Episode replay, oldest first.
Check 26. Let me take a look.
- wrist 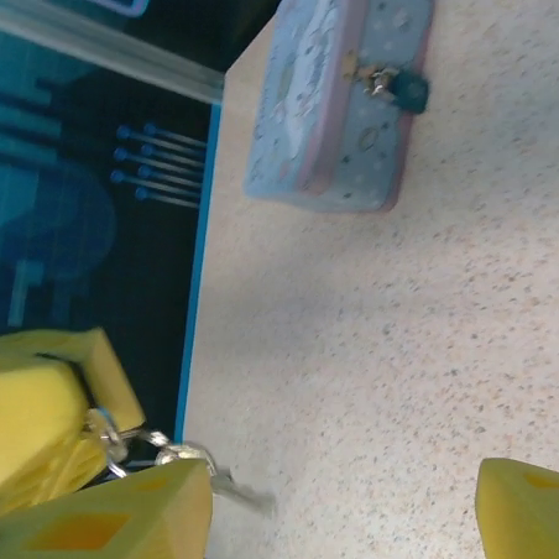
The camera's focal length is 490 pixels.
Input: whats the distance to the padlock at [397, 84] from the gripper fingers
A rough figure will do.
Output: 314 millimetres.
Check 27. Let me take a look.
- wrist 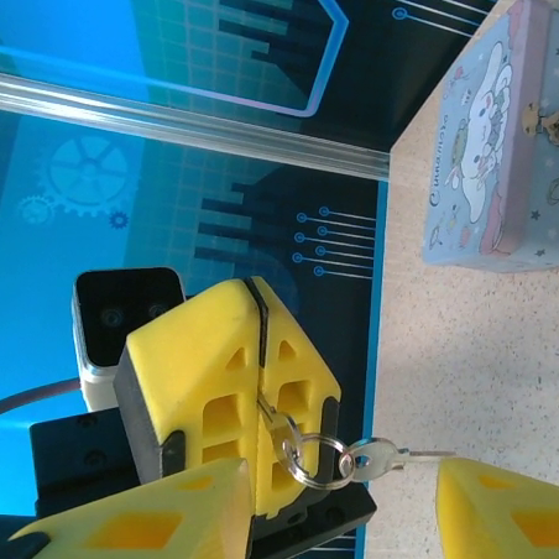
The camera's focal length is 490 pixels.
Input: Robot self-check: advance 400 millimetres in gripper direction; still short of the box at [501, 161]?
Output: No.
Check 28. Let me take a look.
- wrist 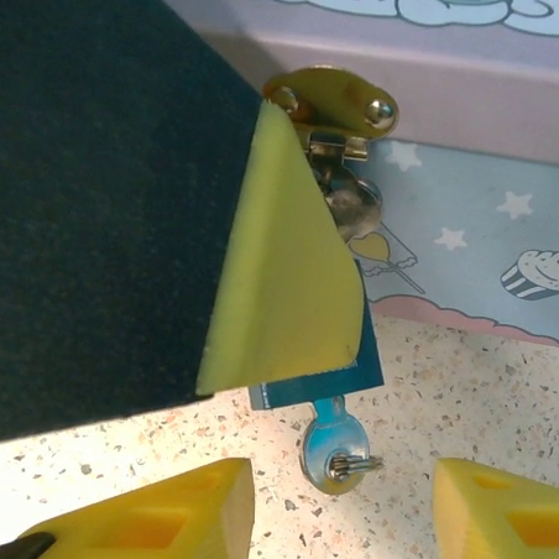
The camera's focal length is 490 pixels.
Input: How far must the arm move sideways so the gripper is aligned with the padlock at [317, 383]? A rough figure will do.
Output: 4 millimetres to the left.
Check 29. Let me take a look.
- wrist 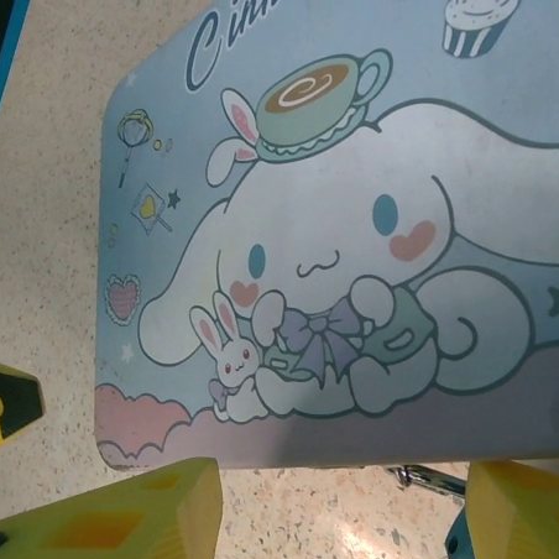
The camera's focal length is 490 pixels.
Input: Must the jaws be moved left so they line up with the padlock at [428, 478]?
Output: No.
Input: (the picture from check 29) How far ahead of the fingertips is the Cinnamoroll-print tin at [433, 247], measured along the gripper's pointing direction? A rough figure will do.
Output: 13 millimetres.
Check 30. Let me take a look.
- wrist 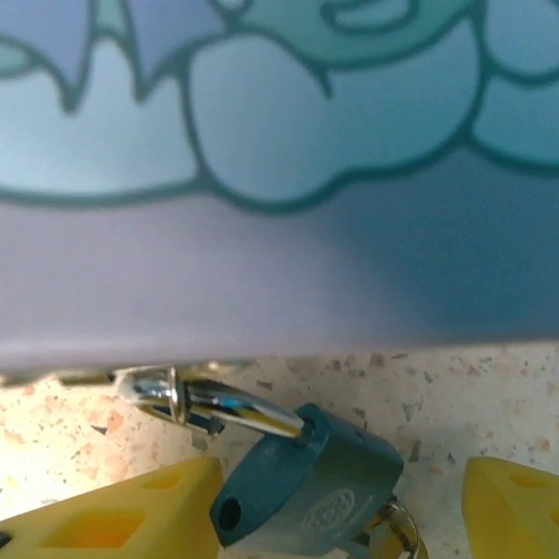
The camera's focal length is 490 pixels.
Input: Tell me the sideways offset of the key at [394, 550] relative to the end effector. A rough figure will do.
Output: 11 millimetres to the right.
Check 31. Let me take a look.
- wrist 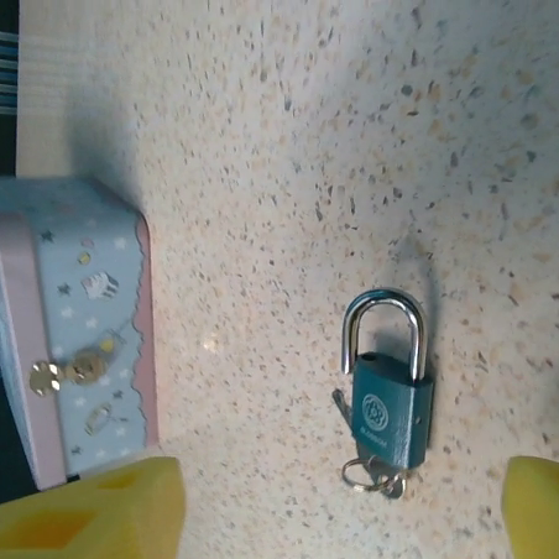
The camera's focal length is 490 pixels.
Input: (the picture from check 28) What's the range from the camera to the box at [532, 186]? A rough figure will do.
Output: 87 millimetres.
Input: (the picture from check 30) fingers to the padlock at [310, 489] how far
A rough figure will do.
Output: 19 millimetres.
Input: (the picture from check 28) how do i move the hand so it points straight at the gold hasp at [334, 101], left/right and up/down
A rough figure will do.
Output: 2 millimetres to the left and 66 millimetres up.
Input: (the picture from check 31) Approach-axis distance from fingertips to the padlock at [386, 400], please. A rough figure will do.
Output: 33 millimetres.
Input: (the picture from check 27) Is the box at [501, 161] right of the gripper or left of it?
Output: Right.
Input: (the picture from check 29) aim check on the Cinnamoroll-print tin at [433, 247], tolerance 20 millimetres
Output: No.
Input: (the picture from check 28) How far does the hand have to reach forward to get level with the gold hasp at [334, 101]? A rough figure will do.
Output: 18 millimetres.
